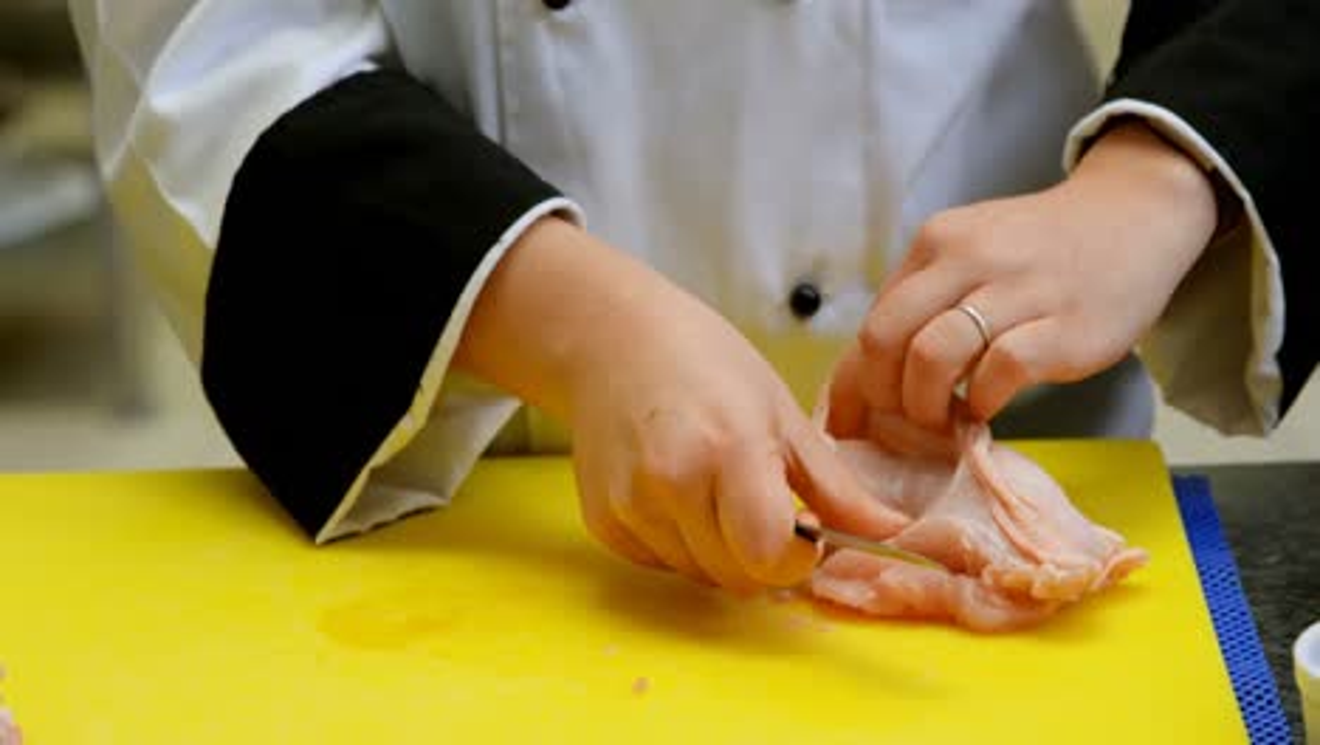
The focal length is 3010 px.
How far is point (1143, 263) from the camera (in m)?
1.27
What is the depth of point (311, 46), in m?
1.33
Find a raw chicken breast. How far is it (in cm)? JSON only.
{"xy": [971, 534], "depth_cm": 123.6}
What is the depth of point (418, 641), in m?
1.24
